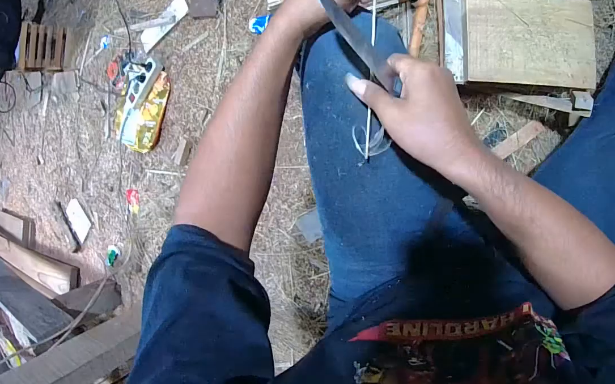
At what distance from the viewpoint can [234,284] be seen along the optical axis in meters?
0.304

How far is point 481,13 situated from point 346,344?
0.575 metres

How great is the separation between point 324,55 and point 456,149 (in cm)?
17.2

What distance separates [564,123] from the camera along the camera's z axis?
0.671 m

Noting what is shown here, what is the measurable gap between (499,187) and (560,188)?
317 mm

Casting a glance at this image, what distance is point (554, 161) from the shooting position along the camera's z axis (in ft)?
1.619

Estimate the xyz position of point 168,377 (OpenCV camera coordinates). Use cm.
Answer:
(-10.8, 14.1, 22.2)

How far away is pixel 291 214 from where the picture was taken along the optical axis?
3.131ft

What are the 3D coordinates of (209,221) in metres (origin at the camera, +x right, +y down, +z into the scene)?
(-0.096, 0.030, 0.332)

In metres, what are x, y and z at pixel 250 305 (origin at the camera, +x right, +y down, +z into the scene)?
(-0.053, 0.104, 0.305)

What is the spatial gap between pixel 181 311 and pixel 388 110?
25.0 cm

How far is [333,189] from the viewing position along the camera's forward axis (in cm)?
40.9

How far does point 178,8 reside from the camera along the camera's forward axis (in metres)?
0.961

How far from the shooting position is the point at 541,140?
692 mm

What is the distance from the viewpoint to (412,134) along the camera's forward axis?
290mm

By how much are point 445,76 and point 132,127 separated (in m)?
1.107

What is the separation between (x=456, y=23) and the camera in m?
0.562

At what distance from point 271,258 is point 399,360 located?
721mm
